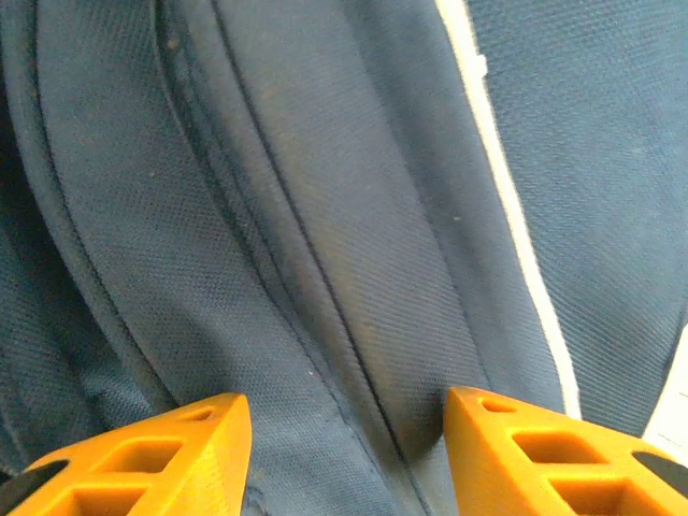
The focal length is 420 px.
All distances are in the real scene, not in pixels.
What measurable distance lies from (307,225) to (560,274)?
0.080 m

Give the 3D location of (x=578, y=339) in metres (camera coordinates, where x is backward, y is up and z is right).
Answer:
(-0.130, -0.026, 0.075)

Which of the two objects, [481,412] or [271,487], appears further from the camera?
[271,487]

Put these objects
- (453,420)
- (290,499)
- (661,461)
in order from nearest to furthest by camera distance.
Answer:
(661,461) < (453,420) < (290,499)

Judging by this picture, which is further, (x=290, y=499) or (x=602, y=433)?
(x=290, y=499)

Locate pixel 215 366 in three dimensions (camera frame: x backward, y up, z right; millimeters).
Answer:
(-94, -25, -28)

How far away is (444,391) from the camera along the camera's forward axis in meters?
0.103

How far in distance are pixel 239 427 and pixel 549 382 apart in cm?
9.2

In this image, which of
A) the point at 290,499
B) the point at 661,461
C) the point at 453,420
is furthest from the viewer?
the point at 290,499

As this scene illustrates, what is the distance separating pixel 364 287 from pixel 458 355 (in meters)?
0.033

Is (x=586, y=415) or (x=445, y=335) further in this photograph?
(x=586, y=415)

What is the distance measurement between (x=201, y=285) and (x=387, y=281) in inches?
1.64

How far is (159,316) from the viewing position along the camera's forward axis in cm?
9.0

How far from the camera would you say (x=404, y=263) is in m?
0.099

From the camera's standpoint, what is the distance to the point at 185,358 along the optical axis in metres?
0.093

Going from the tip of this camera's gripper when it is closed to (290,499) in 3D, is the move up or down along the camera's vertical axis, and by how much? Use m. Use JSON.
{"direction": "down", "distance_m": 0.032}

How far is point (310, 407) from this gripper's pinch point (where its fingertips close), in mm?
13

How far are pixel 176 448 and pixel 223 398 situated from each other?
0.59 inches

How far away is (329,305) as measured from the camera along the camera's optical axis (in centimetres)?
9.1

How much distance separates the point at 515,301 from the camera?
11.4 centimetres

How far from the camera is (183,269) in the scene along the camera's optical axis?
9.1cm

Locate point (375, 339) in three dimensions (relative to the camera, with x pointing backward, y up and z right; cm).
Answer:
(-9.5, -1.9, 0.8)

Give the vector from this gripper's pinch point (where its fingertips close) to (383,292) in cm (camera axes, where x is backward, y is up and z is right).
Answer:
(-0.2, 2.6, 0.9)

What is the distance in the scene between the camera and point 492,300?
0.366 feet

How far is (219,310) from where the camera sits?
94 millimetres

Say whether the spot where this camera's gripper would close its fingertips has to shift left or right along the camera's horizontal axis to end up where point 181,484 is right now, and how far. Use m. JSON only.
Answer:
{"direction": "left", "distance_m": 0.023}

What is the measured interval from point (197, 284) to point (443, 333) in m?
0.060
